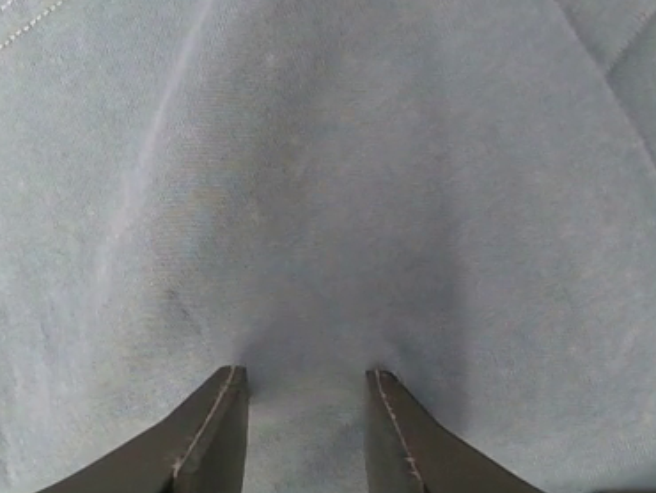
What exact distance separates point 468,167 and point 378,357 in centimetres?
4.4

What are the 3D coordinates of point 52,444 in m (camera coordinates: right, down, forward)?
(-0.068, 0.049, 0.167)

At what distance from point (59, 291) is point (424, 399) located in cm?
8.8

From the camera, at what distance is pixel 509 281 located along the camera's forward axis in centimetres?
14.2

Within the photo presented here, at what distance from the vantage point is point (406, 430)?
10.6 cm

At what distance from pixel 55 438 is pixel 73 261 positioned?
0.045 metres

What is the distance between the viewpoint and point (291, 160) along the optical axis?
14.8 centimetres

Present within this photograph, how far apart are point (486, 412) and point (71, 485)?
0.300ft

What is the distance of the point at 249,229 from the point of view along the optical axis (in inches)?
5.98

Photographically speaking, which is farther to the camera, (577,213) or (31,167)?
(31,167)

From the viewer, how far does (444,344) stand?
0.146 metres

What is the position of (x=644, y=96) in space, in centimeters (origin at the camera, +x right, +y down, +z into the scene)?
(5.9, -2.8, 13.4)

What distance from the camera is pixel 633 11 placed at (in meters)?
0.133

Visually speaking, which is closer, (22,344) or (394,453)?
(394,453)

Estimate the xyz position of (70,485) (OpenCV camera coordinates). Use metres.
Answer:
(-0.032, 0.029, 0.082)

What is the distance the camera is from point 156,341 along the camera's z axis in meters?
0.159

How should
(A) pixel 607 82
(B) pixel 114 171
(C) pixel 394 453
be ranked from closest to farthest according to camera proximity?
(C) pixel 394 453, (A) pixel 607 82, (B) pixel 114 171

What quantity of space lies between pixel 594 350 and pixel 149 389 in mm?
99

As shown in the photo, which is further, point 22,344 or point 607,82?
point 22,344

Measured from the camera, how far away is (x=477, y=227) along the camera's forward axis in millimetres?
142

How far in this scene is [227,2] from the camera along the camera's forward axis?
0.483 ft

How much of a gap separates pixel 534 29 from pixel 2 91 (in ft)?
0.380

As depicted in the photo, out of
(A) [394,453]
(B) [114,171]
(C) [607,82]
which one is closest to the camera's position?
(A) [394,453]
